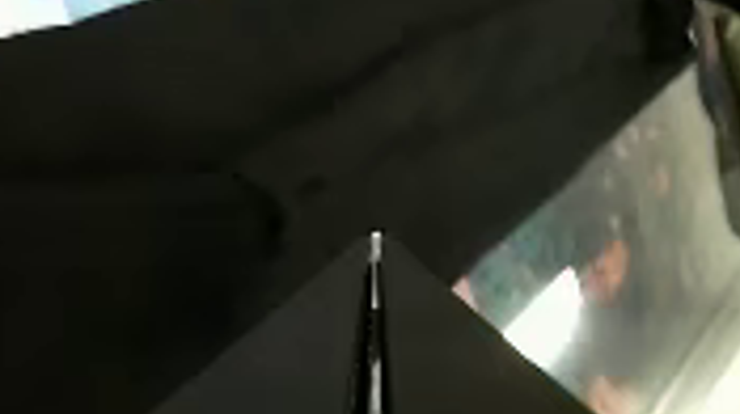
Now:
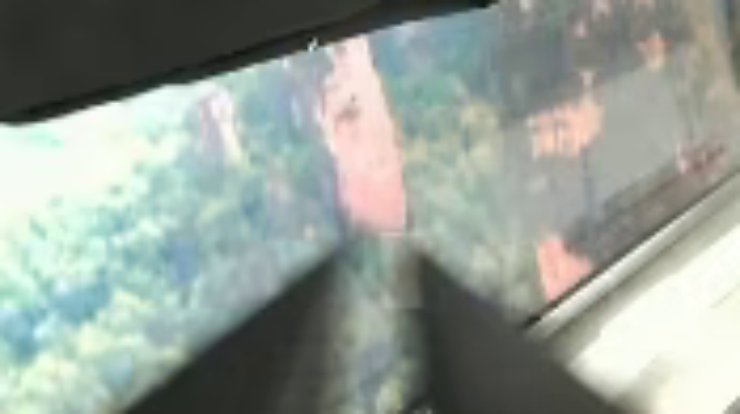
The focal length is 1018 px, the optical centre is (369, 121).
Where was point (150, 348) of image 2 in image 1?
out of view
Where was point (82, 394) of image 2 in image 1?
out of view
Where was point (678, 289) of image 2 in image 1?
out of view
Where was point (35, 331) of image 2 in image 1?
out of view
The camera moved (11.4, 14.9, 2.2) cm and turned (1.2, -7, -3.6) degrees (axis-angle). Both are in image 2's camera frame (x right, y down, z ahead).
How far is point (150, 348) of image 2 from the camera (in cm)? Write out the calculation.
Match in image 1: out of view, so can't triangulate
Depth by eye ≈ 41.6 cm
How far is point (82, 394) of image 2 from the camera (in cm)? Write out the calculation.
Match in image 1: out of view, so can't triangulate
Depth by eye ≈ 39.5 cm
